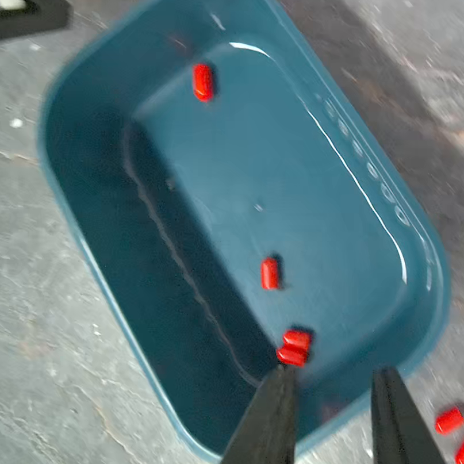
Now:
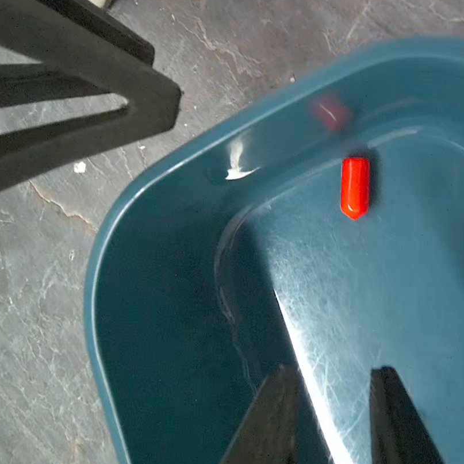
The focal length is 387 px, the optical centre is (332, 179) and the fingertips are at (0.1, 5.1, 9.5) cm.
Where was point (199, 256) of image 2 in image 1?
[109, 143]
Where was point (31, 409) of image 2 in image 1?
out of view
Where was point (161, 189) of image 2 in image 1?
[76, 80]
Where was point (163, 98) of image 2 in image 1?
[60, 6]
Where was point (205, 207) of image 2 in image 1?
[110, 105]
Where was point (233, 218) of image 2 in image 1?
[130, 117]
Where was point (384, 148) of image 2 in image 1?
[215, 58]
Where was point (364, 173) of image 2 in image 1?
[206, 73]
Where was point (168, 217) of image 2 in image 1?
[86, 106]
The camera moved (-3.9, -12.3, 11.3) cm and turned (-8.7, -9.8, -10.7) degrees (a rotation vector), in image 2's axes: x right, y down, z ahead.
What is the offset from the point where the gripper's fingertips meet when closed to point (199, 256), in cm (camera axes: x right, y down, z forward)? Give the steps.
Match in image 1: (109, 143)
Lens distortion: small
Without the rotation = (109, 143) rotated by (8.7, 9.8, 10.7) degrees = (199, 54)
Parallax in y = 54 - 256 = -202 px
Pixels from centre = 54 - 179 = -125 px
Depth = (focal length * move down - pixels from centre * move ahead) / parallax = (387 * (-12.3) - (-125) * 11.3) / (-202) = (-4760.1 - (-1412.5)) / (-202) = -3347.6 / (-202) = 16.6 cm
Right of the camera ~ -5.7 cm
Down from the camera ~ 3.1 cm
Offset = (right, down, depth) - fingertips = (-5.7, 3.1, 16.6) - (0.1, 5.1, 9.5) = (-5.8, -2.0, 7.1) cm
Would the fingertips close on that exact spot? no
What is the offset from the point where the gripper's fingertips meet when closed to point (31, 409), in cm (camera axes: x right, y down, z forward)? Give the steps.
Match in image 1: out of view, so can't triangulate
Estimated depth ~ 22.0 cm
Right of the camera ~ -17.1 cm
Down from the camera ~ 12.2 cm
Offset = (right, down, depth) - fingertips = (-17.1, 12.2, 22.0) - (0.1, 5.1, 9.5) = (-17.2, 7.1, 12.5) cm
Would the fingertips close on that exact spot? no
